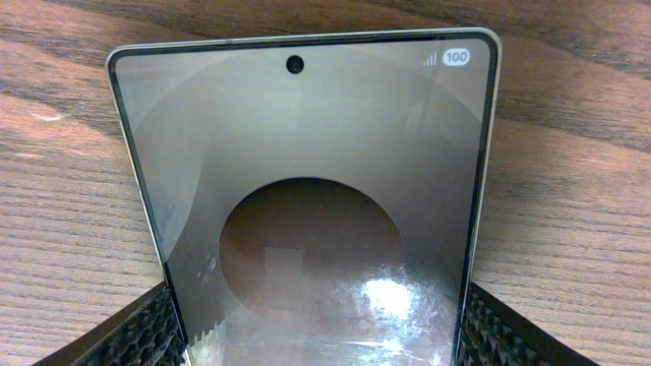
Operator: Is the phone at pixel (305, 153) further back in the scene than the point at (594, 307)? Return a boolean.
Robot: false
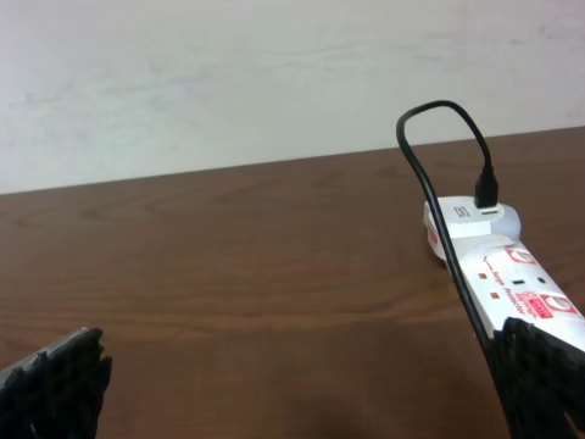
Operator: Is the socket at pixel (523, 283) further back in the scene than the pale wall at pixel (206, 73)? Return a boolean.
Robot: false
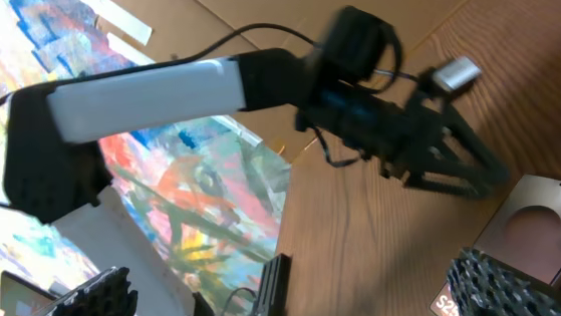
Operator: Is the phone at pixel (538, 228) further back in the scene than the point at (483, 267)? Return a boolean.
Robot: true
